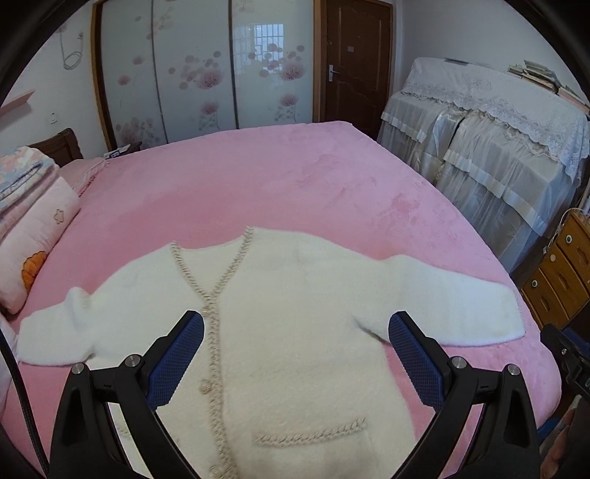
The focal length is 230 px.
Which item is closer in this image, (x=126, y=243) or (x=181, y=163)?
(x=126, y=243)

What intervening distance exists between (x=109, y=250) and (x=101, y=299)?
0.660 ft

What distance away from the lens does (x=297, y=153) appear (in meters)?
0.898

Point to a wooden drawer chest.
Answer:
[560, 269]

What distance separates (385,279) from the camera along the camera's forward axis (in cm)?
39.2

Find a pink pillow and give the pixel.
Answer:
[33,228]

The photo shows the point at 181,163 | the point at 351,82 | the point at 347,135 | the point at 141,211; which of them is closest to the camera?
the point at 141,211

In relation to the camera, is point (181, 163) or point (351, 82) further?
point (351, 82)

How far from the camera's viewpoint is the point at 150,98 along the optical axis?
1.416m

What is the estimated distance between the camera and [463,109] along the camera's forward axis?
0.846m

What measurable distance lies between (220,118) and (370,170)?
63.85 inches

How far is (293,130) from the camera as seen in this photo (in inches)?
46.28

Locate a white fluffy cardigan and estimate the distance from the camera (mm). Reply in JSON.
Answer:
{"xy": [295, 313], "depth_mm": 356}

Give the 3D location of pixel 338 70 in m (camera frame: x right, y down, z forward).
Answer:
(0.527, -2.094, 1.991)

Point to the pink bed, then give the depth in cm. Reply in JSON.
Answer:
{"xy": [258, 177], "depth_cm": 73.7}

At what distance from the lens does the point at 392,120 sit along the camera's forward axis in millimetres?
1496

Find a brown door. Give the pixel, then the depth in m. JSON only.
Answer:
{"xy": [354, 63], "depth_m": 1.930}

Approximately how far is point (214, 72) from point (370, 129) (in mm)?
2053

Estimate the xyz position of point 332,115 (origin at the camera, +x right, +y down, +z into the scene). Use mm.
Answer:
(475, -1649, 2415)

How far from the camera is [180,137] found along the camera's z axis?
1771 mm

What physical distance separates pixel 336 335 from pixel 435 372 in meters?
0.278

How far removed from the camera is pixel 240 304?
1.216 ft
